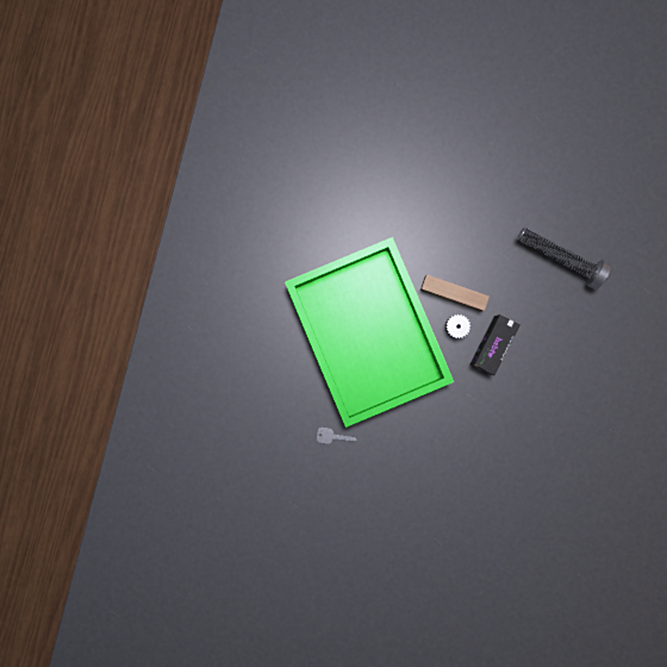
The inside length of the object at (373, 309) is 18 centimetres.
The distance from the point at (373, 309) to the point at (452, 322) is 10 centimetres.
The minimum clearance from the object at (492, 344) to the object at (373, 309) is 3 centimetres.
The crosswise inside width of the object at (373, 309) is 13 centimetres.
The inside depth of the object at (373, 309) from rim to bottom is 3 centimetres.
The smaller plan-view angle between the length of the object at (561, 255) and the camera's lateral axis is 29 deg.
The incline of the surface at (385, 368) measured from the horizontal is 0 deg.
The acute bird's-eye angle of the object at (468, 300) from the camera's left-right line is 20 deg.
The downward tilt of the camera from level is 87 deg.
